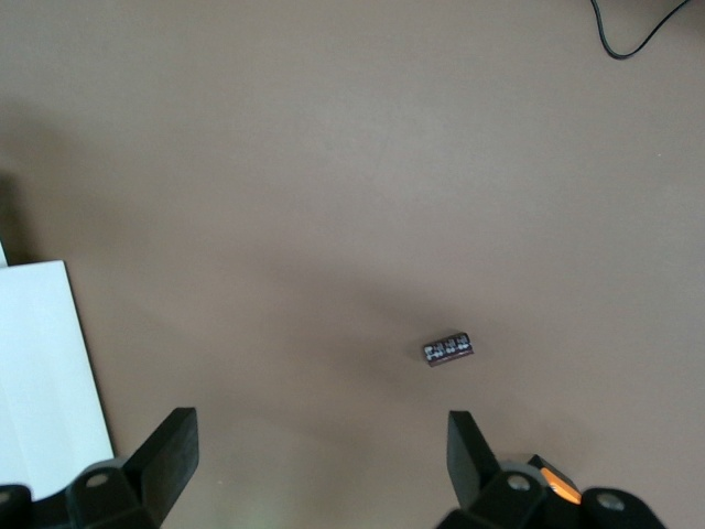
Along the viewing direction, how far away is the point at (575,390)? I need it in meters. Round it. ~0.58 m
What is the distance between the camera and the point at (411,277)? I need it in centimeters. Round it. ~58 cm
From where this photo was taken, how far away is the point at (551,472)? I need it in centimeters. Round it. ~57 cm
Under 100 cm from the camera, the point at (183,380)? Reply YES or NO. YES
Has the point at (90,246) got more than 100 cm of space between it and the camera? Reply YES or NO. NO
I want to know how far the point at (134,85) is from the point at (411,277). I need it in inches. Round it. ~18 in
